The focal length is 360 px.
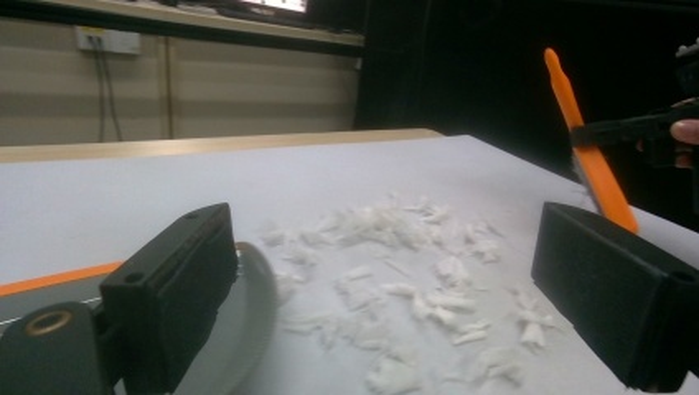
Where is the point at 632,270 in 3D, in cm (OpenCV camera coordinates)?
(5.3, 1.4, 6.7)

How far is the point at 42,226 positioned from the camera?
0.264 metres

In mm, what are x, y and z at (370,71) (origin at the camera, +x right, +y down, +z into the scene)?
(93, -579, 1638)

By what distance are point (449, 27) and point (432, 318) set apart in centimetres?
138.6

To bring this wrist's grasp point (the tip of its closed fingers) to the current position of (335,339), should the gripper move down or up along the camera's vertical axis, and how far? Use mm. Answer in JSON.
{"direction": "down", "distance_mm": 80}

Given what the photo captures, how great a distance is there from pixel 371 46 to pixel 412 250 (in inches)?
53.92

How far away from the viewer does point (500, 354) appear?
0.758 ft

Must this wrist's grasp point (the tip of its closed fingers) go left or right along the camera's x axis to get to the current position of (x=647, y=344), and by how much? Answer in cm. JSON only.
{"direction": "right", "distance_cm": 4.5}

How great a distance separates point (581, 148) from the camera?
1.225 ft

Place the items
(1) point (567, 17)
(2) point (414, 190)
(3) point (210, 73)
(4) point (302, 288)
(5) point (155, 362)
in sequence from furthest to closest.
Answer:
(3) point (210, 73) > (1) point (567, 17) > (2) point (414, 190) > (4) point (302, 288) > (5) point (155, 362)

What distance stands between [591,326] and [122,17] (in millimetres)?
1145

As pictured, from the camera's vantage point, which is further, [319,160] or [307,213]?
[319,160]

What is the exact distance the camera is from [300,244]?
0.300 m

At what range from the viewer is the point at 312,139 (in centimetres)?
59.6

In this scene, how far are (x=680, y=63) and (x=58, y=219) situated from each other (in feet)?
1.865

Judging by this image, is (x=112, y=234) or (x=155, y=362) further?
(x=112, y=234)

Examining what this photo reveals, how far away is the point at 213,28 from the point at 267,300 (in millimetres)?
1072

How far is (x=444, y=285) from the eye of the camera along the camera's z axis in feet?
0.926

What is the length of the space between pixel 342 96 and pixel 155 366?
1.775m

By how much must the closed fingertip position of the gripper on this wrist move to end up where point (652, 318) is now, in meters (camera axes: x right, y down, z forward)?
(0.045, 0.014, -0.050)

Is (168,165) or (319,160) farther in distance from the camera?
(319,160)

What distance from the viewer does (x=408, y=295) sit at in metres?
0.267

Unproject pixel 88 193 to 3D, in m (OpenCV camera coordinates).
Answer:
(-0.228, -0.004, 0.310)

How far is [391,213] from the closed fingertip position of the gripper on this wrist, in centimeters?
26.2

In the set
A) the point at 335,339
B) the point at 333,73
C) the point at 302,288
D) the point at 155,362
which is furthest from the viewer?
the point at 333,73

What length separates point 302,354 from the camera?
0.207 meters

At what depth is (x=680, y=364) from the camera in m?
0.064
